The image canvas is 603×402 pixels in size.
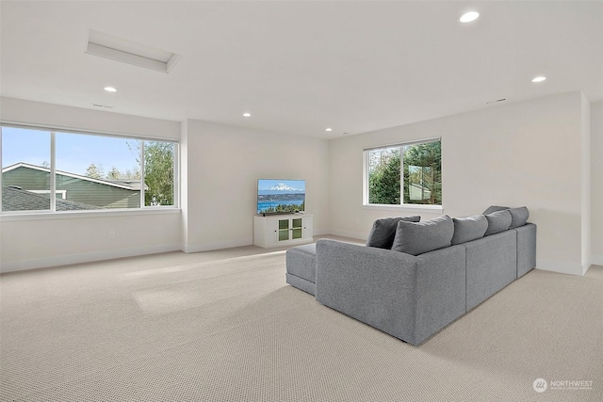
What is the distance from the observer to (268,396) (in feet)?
5.48

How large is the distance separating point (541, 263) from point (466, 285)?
248cm

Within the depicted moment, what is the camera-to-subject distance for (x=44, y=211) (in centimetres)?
456

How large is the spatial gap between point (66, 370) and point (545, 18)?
415cm

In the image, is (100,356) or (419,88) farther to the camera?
(419,88)

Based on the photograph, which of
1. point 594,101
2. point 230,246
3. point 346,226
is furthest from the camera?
point 346,226

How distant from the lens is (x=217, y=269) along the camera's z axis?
428 cm

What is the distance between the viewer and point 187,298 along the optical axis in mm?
3158

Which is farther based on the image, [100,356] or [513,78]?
[513,78]

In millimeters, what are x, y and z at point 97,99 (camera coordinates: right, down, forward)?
(-2875, -1434, 4258)

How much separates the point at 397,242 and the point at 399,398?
107 cm

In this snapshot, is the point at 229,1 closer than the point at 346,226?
Yes

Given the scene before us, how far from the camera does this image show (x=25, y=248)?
171 inches

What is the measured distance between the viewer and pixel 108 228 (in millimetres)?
4988

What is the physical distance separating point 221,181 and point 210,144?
28.5 inches

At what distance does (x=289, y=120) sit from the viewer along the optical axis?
18.0 feet

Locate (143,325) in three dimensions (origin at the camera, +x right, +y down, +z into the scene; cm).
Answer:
(-134, 105, 256)

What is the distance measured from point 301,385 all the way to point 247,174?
16.0 feet

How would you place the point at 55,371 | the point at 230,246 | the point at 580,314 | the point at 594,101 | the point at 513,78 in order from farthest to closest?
1. the point at 230,246
2. the point at 594,101
3. the point at 513,78
4. the point at 580,314
5. the point at 55,371

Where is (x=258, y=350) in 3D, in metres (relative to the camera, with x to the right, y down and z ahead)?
(-0.30, 1.06, 2.14)

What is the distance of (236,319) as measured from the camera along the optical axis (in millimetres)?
2654

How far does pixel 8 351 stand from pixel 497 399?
3177 millimetres

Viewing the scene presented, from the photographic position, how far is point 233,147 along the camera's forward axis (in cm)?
601
